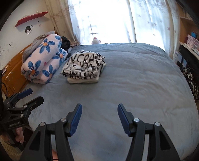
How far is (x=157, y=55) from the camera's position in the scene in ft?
2.243

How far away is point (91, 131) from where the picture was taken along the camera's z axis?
330mm

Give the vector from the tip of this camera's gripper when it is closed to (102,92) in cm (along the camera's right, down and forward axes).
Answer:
(1.7, 1.0, 36.7)

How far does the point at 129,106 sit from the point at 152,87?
23.5 cm

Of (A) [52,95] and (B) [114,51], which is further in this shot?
(B) [114,51]

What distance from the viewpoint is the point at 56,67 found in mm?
828

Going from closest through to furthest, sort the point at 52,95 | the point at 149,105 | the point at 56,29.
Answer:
the point at 149,105, the point at 52,95, the point at 56,29

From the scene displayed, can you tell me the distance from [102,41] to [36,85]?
4.324 ft

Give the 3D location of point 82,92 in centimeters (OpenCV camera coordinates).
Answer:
(-12.1, 5.3, 52.7)

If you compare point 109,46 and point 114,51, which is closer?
point 114,51

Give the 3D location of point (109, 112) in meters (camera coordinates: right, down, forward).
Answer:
(0.049, 0.150, 0.388)

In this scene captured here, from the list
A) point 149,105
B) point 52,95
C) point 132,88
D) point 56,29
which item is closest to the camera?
point 149,105

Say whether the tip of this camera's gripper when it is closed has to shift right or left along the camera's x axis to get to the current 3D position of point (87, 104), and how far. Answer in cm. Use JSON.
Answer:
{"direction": "left", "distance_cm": 7.6}

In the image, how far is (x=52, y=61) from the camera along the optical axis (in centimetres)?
76.3

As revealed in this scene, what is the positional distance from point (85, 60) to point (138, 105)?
19.61 inches

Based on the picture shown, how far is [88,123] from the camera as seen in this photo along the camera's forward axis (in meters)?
0.363

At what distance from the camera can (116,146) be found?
0.842ft

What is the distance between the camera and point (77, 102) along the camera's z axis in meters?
0.472

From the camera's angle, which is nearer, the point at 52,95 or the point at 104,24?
the point at 52,95

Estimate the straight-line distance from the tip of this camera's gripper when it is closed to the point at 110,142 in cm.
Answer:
27.6

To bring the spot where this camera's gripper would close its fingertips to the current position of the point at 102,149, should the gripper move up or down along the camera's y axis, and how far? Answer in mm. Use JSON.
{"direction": "down", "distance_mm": 259}

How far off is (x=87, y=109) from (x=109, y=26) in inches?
51.98

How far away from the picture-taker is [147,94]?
412 mm

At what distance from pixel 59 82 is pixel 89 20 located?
1.219m

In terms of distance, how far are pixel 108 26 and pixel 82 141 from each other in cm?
149.7

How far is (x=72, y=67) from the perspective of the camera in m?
0.544

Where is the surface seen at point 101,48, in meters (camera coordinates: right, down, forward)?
(0.023, -0.521, 1.009)
